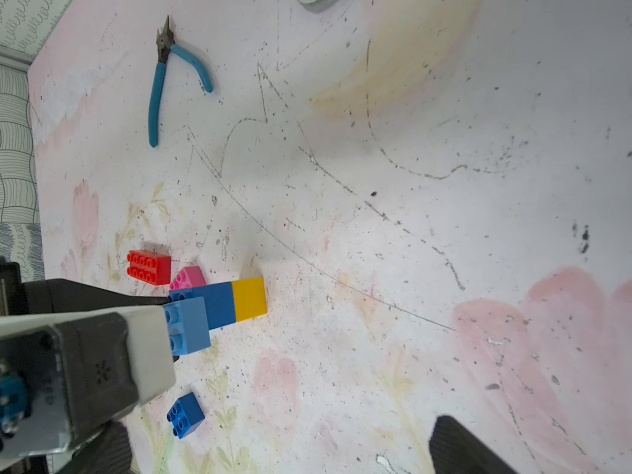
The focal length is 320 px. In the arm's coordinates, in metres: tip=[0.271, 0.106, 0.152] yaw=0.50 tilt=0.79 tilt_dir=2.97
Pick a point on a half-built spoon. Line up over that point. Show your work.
Half-built spoon: pixel (221, 304)
Going straight down, the gripper lands at: (412, 341)
Gap right in the image ≈ -0.129 m
Gap up in the image ≈ 0.017 m
Image right, in the arm's axes = (cos(yaw), sin(yaw)) = (cos(0.50), sin(0.50)) = (0.878, 0.479)
Image up, in the arm's axes = (-sin(yaw), cos(yaw)) = (-0.479, 0.878)
Move = gap right * image right + gap up * image up = -0.129 * (0.878, 0.479) + 0.017 * (-0.479, 0.878) = (-0.121, -0.047) m
Target = tip + move = (0.271, 0.106) + (-0.121, -0.047) = (0.150, 0.059) m
Distance to move = sqrt((-0.121)^2 + (-0.047)^2) = 0.130 m
Lined up already (within 0.02 m)? 0.130 >= 0.02, so no
